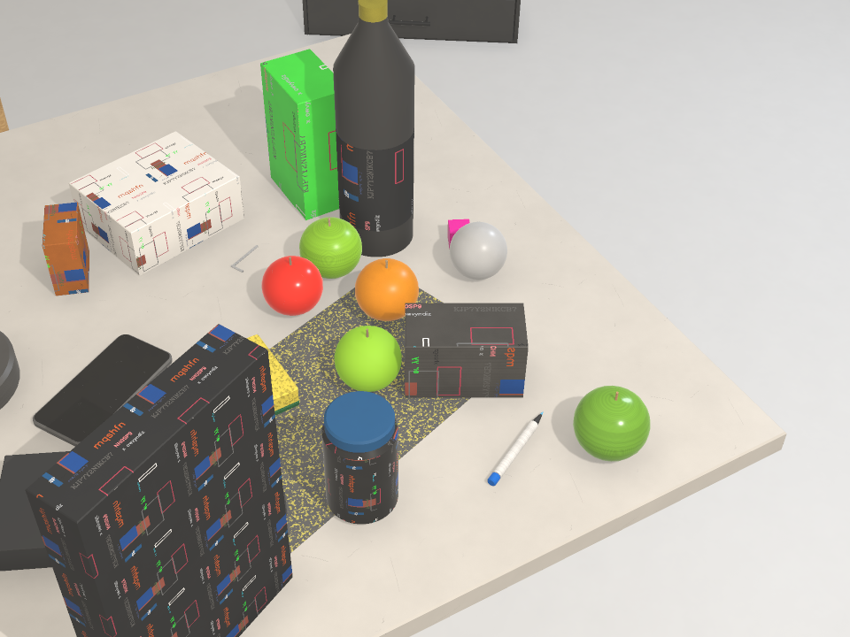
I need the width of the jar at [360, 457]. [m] Around 0.07m, I'd say.
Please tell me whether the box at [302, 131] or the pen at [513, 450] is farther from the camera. The box is deeper.
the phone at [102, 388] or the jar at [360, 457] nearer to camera The jar is closer.
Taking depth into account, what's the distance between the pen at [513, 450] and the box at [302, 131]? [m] That's roughly 0.45m.
